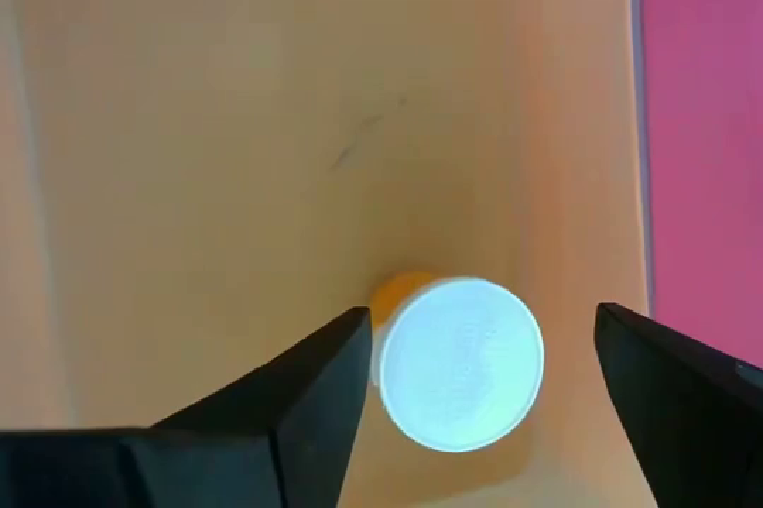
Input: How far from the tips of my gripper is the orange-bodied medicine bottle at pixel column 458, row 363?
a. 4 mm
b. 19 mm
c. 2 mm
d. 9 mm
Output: b
